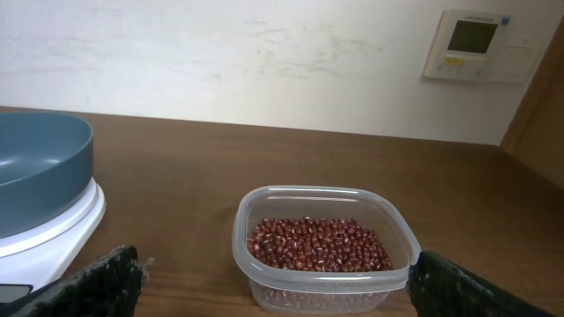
L/R of the container at column 296, row 291 w.r.t. gripper:
right
fingertips to the container at column 296, row 291 along approach axis:
4 inches
closest to claw, the bowl at column 46, row 137 or the scale at column 40, row 250:
the scale
vertical gripper jog to the container at column 296, row 291 in wrist frame:
down 5 inches
